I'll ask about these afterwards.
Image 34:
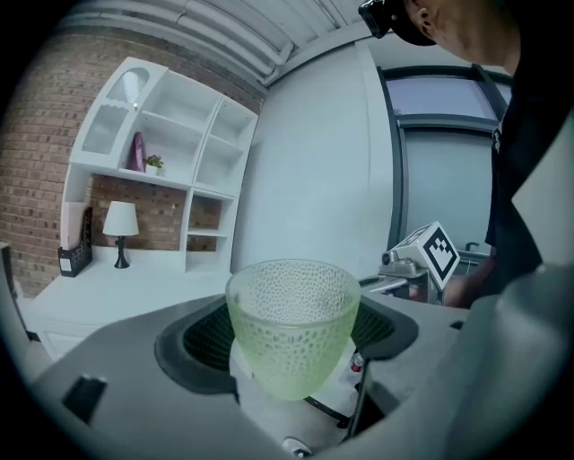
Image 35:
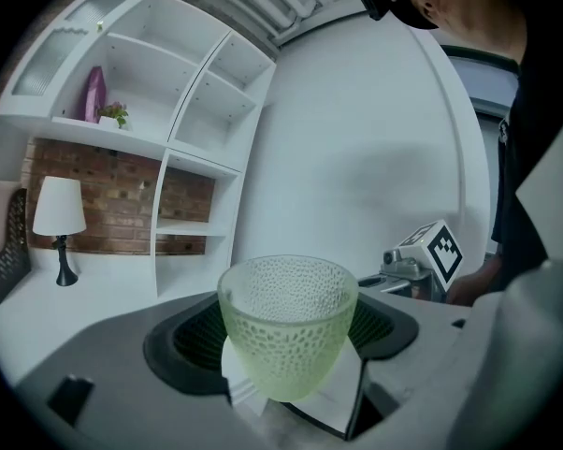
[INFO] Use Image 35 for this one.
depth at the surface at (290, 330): 6.1cm
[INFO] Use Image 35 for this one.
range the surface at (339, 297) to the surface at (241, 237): 78.5cm
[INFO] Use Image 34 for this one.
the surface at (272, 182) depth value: 95.3cm
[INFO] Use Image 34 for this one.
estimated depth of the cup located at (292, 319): 9.7cm
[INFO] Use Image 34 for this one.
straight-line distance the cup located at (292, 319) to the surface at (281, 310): 1.1cm
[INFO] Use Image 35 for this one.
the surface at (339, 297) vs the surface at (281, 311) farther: the surface at (281, 311)
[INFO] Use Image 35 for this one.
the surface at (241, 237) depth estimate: 83.2cm
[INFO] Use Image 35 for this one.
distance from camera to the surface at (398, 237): 39.3cm
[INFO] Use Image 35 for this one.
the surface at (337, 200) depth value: 52.4cm
